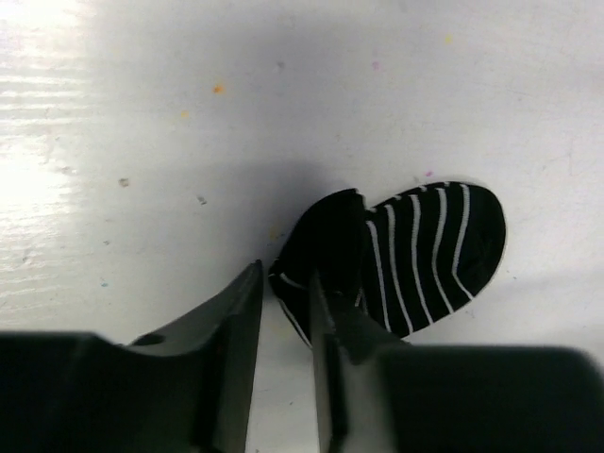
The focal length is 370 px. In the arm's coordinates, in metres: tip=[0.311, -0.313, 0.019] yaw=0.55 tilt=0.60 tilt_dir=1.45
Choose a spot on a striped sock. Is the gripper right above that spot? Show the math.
Striped sock: at (425, 250)
Spot straight below the gripper: (282, 267)
Error right in the image ≈ 0.071 m
Error up in the image ≈ -0.004 m
Image right, in the arm's axes = (cos(yaw), sin(yaw)) = (cos(0.55), sin(0.55)) = (0.853, 0.523)
Image up, in the arm's axes = (-sin(yaw), cos(yaw)) = (-0.523, 0.853)
Move = error right * image right + error up * image up = 0.071 * (0.853, 0.523) + (-0.004) * (-0.523, 0.853) = (0.063, 0.034) m
New position = tip + move = (0.311, -0.313) + (0.063, 0.034) = (0.374, -0.279) m
Distance to move = sqrt(0.063^2 + 0.034^2) = 0.072 m
Lined up (within 0.02 m)? 0.072 >= 0.02, so no
